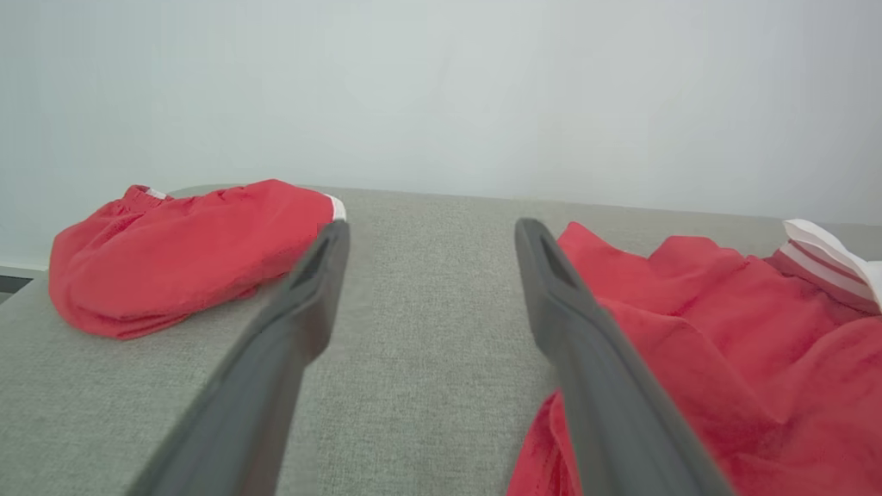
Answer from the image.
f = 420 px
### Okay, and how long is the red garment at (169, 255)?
My estimate is 0.188 m.

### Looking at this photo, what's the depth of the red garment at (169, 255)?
The red garment at (169, 255) sits about 0.272 m away.

